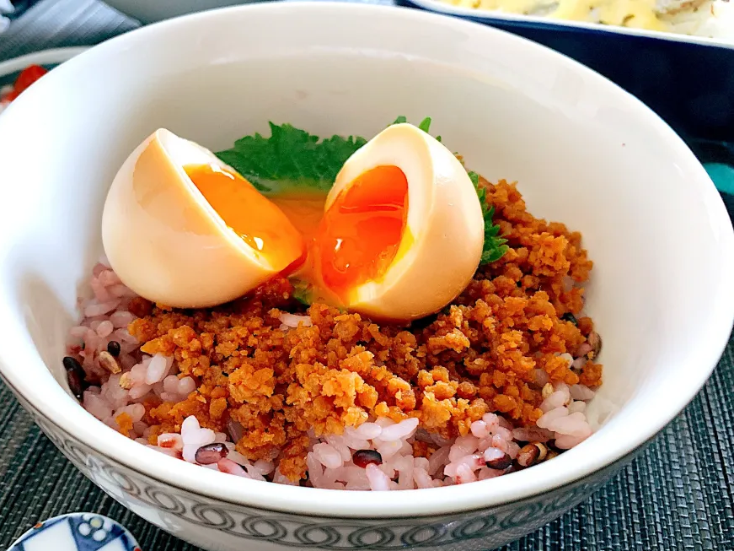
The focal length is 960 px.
Query: Please tell me the depth of the multigrain rice at [356, 372] as seen from the camera.
Result: Roughly 7.8 in.
Query: Quick question, how long is the runny egg yolk at [361, 229]?
Result: Roughly 1.3 in.
Query: Actual length of the multigrain rice at [356, 372], please.
Result: Roughly 4.4 in.
